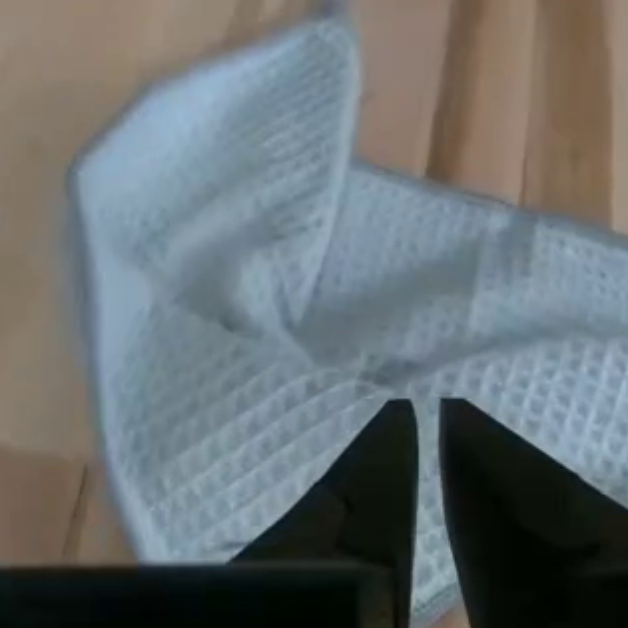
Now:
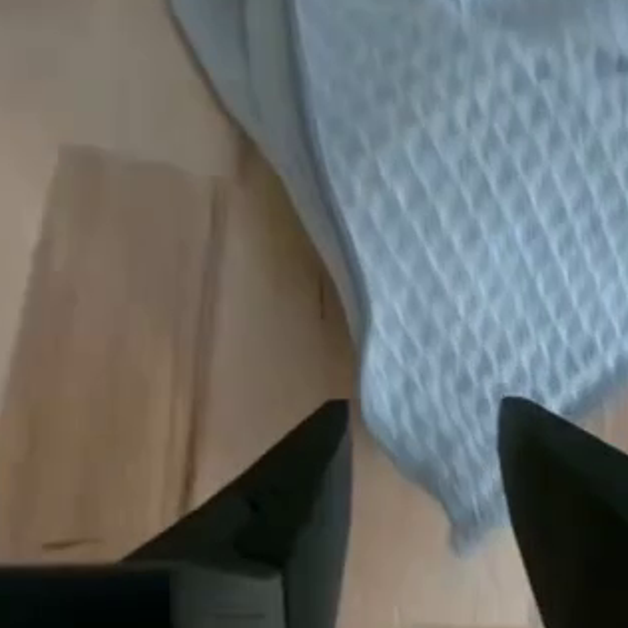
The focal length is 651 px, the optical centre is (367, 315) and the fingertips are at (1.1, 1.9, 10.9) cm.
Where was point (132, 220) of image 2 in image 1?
[17, 497]
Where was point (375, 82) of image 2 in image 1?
[190, 398]
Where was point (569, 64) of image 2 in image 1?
[334, 385]
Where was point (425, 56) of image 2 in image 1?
[223, 382]
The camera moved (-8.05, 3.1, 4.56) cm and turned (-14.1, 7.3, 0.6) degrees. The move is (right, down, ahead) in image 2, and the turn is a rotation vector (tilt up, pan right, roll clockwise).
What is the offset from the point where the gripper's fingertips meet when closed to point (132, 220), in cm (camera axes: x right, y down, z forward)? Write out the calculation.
In image 1: (17, 497)
Lens distortion: small
Without the rotation = (17, 497) rotated by (14.1, -7.3, -0.6) degrees = (-80, 344)
Parallax in x = -80 − 132 = -212 px
Pixels from centre = -80 − 367 = -447 px
Depth = (focal length × move right − pixels from centre × move ahead) ÷ parallax = (651 × (-8.05) − (-447) × 4.56) ÷ (-212) = (-5240.55 − (-2038.32)) ÷ (-212) = -3202.23 ÷ (-212) = 15.1 cm
Right of the camera = (x − centre x) × depth ÷ focal length = (132 − 367) × 15.1 ÷ 651 = -5.5 cm
Down from the camera = (y − centre y) × depth ÷ focal length = (220 − 315) × 15.1 ÷ 651 = -2.2 cm
From the fingertips = (right, down, depth) − fingertips = (-5.5, -2.2, 15.1) − (1.1, 1.9, 10.9) = (-6.6, -4.1, 4.2) cm
Between the fingers? no
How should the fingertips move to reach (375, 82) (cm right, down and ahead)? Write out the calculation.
In image 1: (190, 398)
Lens distortion: small
Without the rotation = (190, 398) rotated by (14.1, -7.3, -0.6) degrees = (97, 239)
Parallax in x = 97 − 375 = -278 px
Pixels from centre = 97 − 367 = -270 px
Depth = (focal length × move right − pixels from centre × move ahead) ÷ parallax = (651 × (-8.05) − (-270) × 4.56) ÷ (-278) = (-5240.55 − (-1231.2)) ÷ (-278) = -4009.35 ÷ (-278) = 14.4 cm
Right of the camera = (x − centre x) × depth ÷ focal length = (375 − 367) × 14.4 ÷ 651 = 0.2 cm
Down from the camera = (y − centre y) × depth ÷ focal length = (82 − 315) × 14.4 ÷ 651 = -5.2 cm
From the fingertips = (right, down, depth) − fingertips = (0.2, -5.2, 14.4) − (1.1, 1.9, 10.9) = (-0.9, -7.1, 3.5) cm
Between the fingers? no
